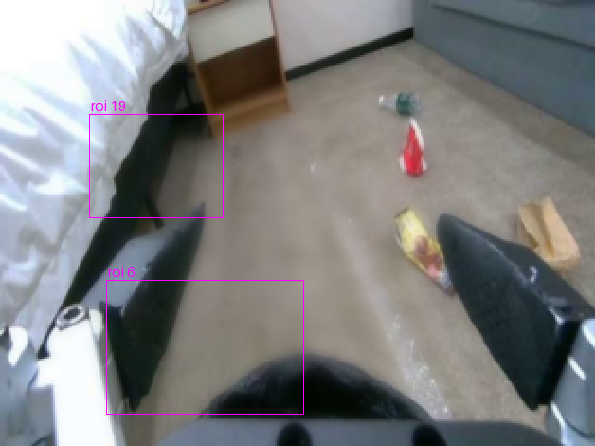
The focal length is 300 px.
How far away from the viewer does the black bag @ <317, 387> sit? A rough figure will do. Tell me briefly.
Estimated at 303 millimetres.
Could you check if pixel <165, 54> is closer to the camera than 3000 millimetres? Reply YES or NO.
YES
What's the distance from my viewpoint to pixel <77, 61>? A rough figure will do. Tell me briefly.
About 528 millimetres.
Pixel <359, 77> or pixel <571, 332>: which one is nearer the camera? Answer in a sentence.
Pixel <571, 332> sits closer.
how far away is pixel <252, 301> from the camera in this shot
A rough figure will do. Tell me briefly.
Approximately 784 millimetres.
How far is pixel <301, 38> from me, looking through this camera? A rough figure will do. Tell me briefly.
1758 millimetres, roughly.
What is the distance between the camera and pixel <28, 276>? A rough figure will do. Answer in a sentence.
Pixel <28, 276> sits about 345 millimetres away.
